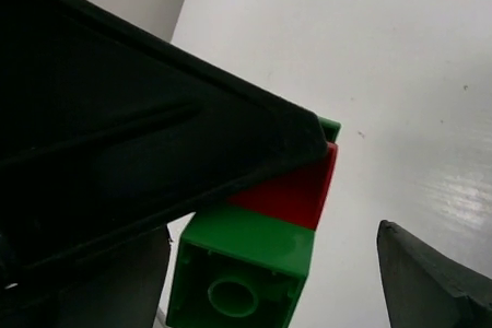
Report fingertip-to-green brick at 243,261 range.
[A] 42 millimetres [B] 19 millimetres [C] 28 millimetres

[A]

